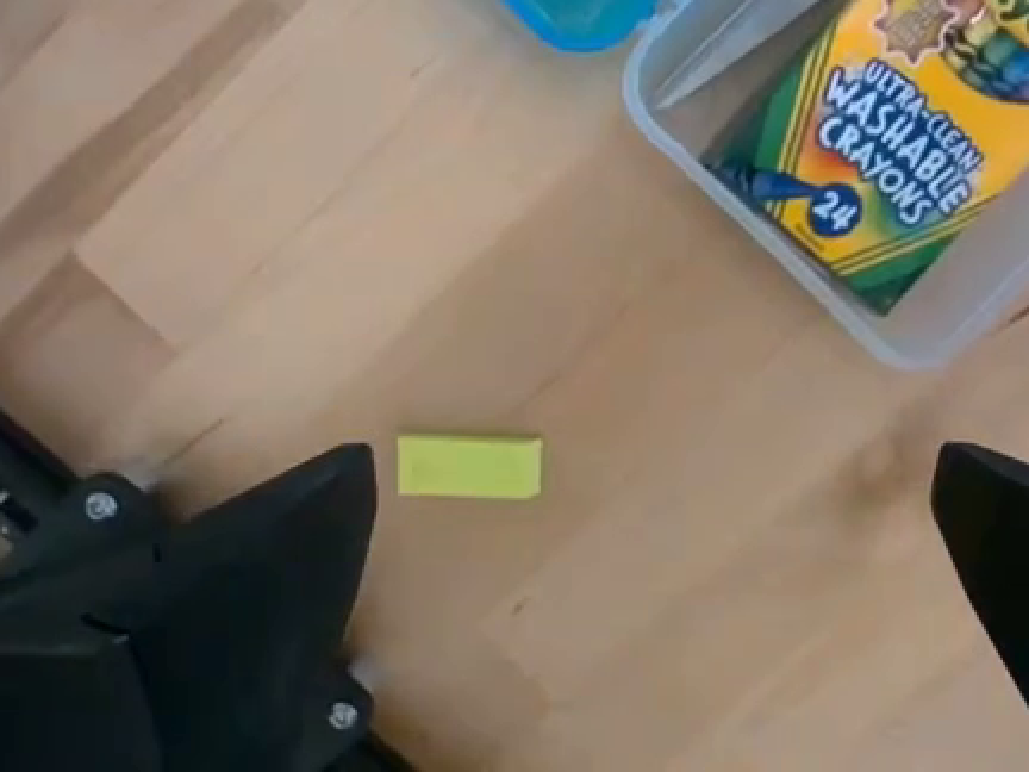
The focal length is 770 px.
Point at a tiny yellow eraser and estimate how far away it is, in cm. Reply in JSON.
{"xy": [470, 468], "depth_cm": 27.3}
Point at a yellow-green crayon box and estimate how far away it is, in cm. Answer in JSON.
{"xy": [911, 106], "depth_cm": 21.9}
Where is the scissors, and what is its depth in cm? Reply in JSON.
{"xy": [751, 22], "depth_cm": 24.3}
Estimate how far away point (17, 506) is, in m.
0.253
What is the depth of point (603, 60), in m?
0.250
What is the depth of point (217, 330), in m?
0.263
